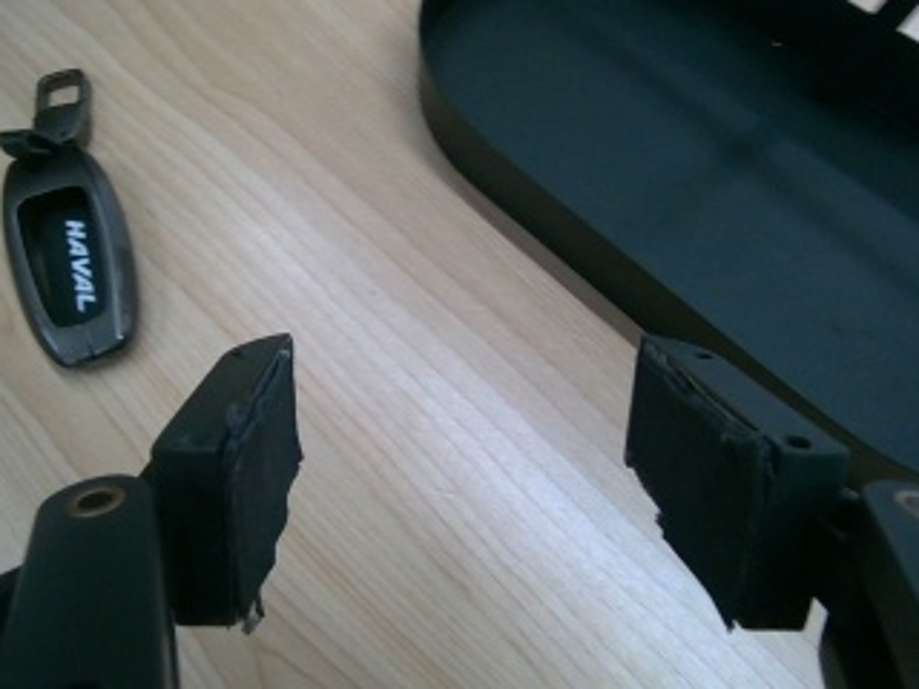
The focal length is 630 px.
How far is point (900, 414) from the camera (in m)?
0.214
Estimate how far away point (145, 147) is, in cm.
25.4
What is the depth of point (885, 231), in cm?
24.2
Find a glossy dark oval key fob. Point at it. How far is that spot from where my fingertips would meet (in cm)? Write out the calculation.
Where the fingertips would meet: at (459, 380), depth: about 11.2 cm
Glossy dark oval key fob: at (67, 231), depth: about 22.4 cm
Forward = object depth - fingertip depth = 22.4 - 11.2 = 11.2 cm
Right of the fingertips: about -13.2 cm
Down from the fingertips: about -4.7 cm
Straight-line distance = sqrt(forward^2 + right^2 + down^2) = sqrt(11.2^2 + (-13.2)^2 + (-4.7)^2) = 17.9 cm
